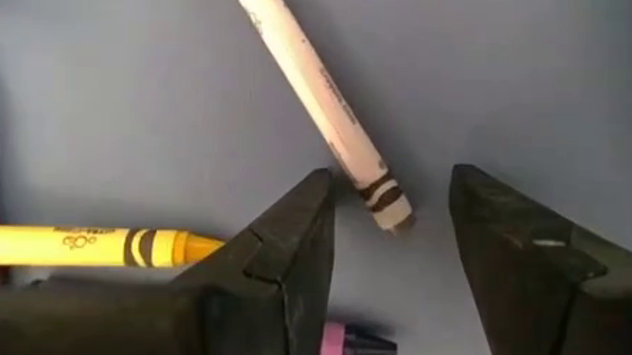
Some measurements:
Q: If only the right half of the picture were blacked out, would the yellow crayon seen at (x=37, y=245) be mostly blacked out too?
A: No
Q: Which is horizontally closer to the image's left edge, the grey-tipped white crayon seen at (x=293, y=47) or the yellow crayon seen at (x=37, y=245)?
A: The yellow crayon
